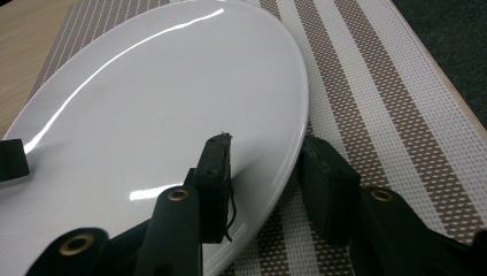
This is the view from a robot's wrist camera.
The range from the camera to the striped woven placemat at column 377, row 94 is 11.9 centimeters.
